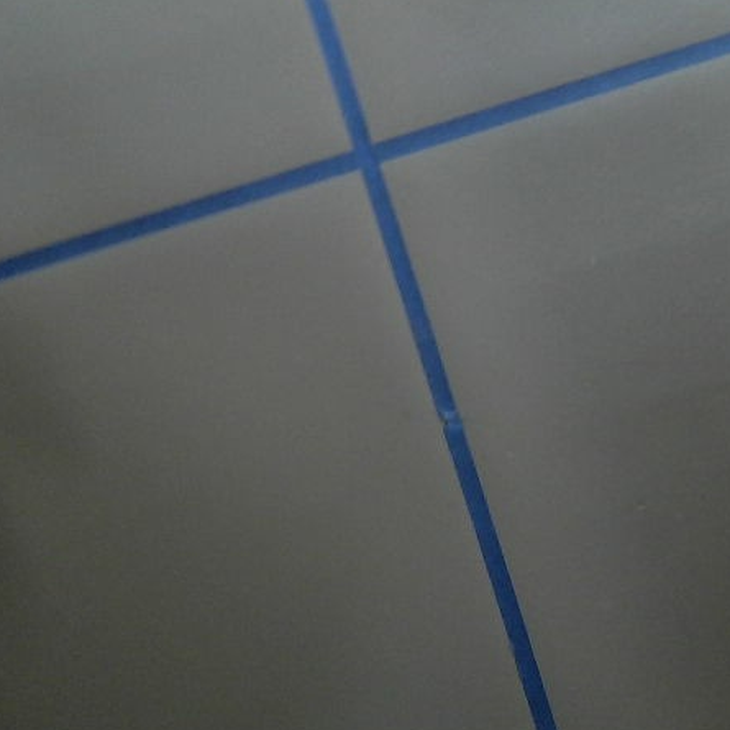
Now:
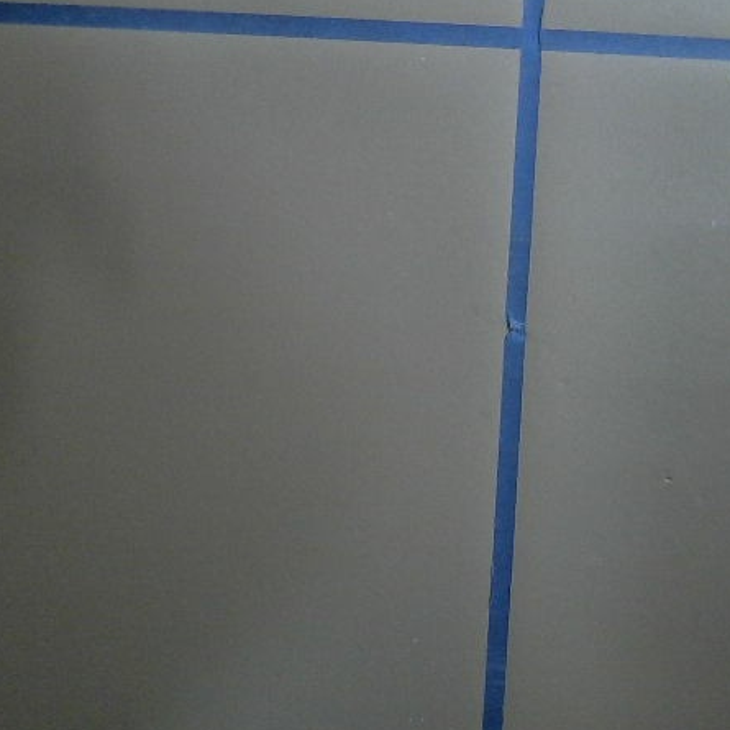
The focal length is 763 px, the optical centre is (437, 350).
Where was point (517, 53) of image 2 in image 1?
[358, 174]
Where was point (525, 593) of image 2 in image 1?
[550, 658]
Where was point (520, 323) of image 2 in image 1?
[452, 413]
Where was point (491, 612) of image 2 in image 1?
[525, 688]
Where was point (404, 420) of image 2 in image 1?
[379, 540]
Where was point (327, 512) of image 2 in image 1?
[340, 650]
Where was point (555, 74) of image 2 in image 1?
[400, 180]
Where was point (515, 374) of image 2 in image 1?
[465, 461]
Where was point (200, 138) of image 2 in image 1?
[103, 354]
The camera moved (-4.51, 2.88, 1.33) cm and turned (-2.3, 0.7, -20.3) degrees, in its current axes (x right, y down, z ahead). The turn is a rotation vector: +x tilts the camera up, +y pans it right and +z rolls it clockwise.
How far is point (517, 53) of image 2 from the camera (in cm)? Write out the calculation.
In image 1: (358, 174)
Lens distortion: small
Corrected for the turn = (358, 174) rotated by (2.3, -0.7, 20.3) degrees = (420, 123)
Shift in x = 420 - 517 = -97 px
Pixels from centre = 420 - 437 = -17 px
Depth = (focal length · move right - pixels from centre · move ahead) / shift = (763 · (-4.51) - (-17) · 1.33) / (-97) = (-3441.13 - (-22.61)) / (-97) = -3418.52 / (-97) = 35.2 cm
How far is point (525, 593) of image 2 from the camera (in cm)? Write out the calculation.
In image 1: (550, 658)
Lens distortion: small
Corrected for the turn = (550, 658) rotated by (2.3, -0.7, 20.3) degrees = (432, 641)
Shift in x = 432 - 525 = -93 px
Pixels from centre = 432 - 437 = -5 px
Depth = (focal length · move right - pixels from centre · move ahead) / shift = (763 · (-4.51) - (-5) · 1.33) / (-93) = (-3441.13 - (-6.65)) / (-93) = -3434.48 / (-93) = 36.9 cm
